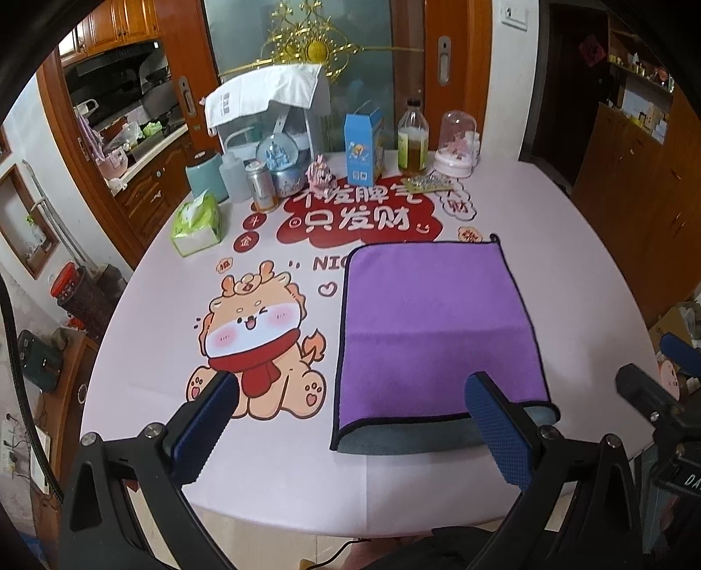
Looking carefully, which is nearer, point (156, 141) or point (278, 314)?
point (278, 314)

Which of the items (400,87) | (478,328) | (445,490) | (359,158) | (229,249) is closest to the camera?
(445,490)

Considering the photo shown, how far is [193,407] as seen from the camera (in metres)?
0.080

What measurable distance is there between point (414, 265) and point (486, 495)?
359mm

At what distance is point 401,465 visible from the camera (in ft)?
0.859

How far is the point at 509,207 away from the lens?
530 millimetres

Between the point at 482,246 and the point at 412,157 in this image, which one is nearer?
the point at 482,246

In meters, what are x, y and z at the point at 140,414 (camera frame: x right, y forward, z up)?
(-0.333, 0.304, -0.186)

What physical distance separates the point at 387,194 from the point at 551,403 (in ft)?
1.696

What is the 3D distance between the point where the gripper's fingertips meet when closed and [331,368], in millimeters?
222

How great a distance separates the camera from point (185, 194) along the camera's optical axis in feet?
5.181

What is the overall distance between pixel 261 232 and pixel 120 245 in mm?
1148

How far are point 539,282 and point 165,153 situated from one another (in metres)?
2.018

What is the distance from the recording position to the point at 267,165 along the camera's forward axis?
21.24 inches

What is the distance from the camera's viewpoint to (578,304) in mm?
360

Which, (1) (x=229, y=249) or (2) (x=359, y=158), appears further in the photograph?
(2) (x=359, y=158)

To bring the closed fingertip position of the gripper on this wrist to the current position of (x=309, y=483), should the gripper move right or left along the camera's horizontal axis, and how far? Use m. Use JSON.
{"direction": "left", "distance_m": 0.046}

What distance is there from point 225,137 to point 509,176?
79.3cm

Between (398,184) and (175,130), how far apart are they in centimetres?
190.4

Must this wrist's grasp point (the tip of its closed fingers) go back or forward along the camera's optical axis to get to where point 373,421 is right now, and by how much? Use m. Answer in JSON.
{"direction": "forward", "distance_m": 0.150}

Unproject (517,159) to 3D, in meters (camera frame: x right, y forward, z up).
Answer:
(0.584, 0.708, 0.477)

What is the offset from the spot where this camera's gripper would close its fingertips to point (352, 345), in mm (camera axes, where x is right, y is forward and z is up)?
(5, 226, -30)

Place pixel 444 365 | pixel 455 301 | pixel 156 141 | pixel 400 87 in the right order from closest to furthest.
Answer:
pixel 444 365, pixel 455 301, pixel 400 87, pixel 156 141

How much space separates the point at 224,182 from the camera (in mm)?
570

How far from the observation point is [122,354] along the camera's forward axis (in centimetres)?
37.0

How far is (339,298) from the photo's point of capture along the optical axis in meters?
0.410

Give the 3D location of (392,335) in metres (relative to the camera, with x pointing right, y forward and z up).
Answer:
(0.060, 0.361, -0.052)
